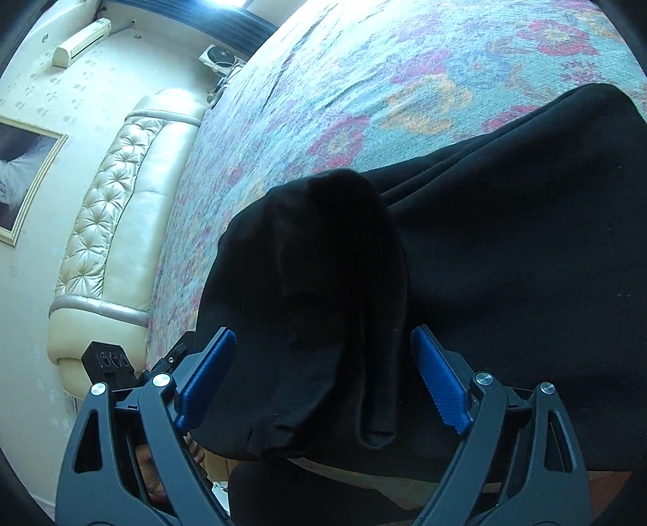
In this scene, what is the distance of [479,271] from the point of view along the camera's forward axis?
3.98 inches

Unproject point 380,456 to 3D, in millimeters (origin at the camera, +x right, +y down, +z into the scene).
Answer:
(33, 114, 111)

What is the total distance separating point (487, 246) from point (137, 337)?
4.134 ft

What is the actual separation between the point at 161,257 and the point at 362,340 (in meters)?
1.139

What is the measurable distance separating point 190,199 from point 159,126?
101.3 cm

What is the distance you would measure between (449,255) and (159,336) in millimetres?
926

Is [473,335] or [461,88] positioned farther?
[461,88]

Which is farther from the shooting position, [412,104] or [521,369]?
[412,104]

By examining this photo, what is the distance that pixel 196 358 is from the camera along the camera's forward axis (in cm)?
8.4

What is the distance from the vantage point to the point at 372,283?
13.1cm

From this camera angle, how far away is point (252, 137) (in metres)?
0.441

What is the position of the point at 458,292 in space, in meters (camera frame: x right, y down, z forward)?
(0.065, 0.015, 0.107)

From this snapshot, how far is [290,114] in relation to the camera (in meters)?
0.343

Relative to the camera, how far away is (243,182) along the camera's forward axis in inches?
15.56

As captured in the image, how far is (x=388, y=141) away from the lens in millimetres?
182

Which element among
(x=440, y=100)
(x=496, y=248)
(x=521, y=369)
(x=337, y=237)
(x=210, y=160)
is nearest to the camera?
(x=521, y=369)

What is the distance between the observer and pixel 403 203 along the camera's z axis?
0.427 feet

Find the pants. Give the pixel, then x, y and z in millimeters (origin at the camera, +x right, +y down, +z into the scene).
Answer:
(505,242), at (85, -9, 94)

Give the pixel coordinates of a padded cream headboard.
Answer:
(105, 226)
